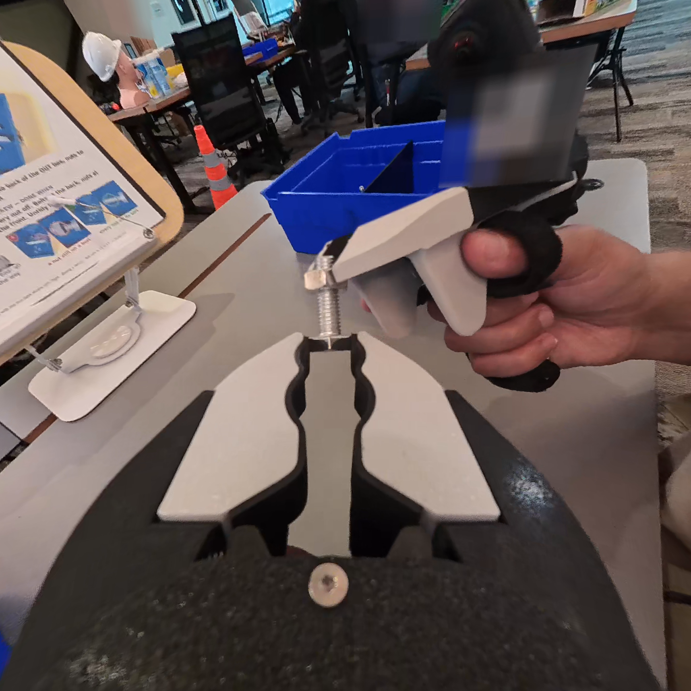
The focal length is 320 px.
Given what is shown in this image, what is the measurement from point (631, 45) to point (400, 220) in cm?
460.8

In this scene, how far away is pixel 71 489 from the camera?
316 millimetres

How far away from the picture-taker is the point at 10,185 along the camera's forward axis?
0.32 meters

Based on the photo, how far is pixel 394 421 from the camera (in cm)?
8.4

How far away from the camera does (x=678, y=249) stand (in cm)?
135.0

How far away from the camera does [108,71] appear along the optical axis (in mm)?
2122

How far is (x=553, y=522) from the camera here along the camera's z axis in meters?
0.06

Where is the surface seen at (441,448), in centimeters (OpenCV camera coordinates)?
(2.2, 2.5, 7.6)

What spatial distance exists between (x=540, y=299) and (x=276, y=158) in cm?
346.4

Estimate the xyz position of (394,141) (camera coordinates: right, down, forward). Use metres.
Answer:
(0.076, -0.321, 0.533)

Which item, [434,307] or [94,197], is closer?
[434,307]

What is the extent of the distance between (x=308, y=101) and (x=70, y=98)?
158.24 inches

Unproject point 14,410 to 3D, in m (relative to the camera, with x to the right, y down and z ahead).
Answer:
(-0.456, 0.090, 0.424)

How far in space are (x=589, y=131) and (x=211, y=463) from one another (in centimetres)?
300.4

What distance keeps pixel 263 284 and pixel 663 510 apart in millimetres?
482

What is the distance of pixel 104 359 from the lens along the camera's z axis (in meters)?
0.44

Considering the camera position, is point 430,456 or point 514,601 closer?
point 514,601

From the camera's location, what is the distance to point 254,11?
3.20 metres

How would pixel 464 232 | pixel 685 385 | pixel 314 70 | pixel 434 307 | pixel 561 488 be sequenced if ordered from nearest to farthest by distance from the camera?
pixel 464 232 < pixel 434 307 < pixel 561 488 < pixel 685 385 < pixel 314 70

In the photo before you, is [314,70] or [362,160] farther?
[314,70]

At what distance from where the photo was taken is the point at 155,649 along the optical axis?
0.131 ft

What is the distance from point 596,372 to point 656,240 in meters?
1.62

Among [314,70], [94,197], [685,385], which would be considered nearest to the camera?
[94,197]
